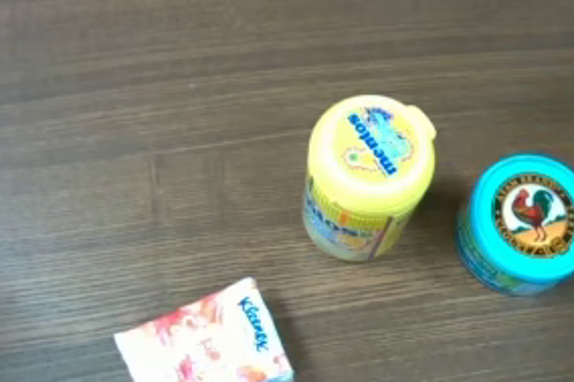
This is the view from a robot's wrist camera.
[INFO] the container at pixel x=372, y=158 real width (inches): 2
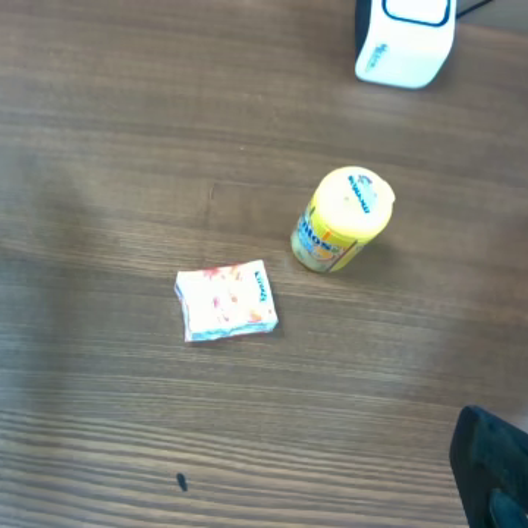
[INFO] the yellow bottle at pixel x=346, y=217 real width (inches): 2
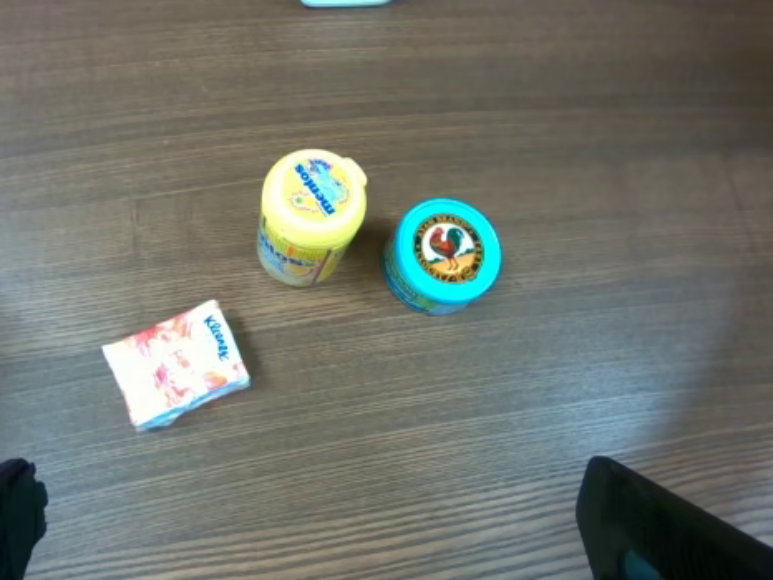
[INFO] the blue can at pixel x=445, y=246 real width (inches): 3
